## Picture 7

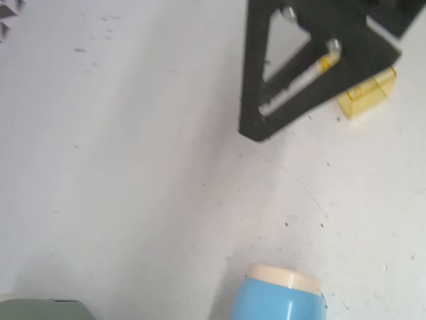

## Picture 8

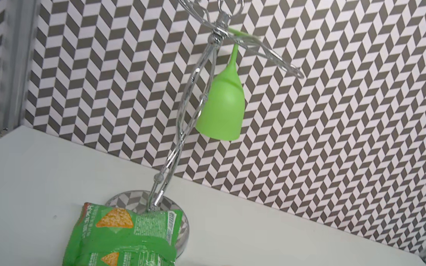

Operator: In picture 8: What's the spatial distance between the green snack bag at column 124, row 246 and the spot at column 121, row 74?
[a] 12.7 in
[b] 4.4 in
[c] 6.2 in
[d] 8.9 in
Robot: a
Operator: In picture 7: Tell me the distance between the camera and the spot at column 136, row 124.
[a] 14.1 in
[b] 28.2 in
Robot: a
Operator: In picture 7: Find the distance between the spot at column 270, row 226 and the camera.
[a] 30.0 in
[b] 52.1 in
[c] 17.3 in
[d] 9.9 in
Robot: d
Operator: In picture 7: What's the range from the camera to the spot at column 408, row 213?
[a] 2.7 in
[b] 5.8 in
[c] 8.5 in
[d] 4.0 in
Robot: c
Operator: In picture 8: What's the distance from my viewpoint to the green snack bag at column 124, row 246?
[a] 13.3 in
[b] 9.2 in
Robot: a
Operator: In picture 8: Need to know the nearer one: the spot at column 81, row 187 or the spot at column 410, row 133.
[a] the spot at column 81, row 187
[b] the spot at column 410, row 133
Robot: a
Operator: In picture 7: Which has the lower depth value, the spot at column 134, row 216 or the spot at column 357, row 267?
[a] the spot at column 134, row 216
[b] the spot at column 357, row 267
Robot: b
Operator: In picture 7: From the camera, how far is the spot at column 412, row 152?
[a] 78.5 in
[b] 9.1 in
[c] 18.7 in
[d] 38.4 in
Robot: b
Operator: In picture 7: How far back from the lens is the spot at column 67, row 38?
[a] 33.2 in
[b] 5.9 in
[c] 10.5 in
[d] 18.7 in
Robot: d
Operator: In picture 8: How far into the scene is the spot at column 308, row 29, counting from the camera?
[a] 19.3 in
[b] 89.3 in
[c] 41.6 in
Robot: a
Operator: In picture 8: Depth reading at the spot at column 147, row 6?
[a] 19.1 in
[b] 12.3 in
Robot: a
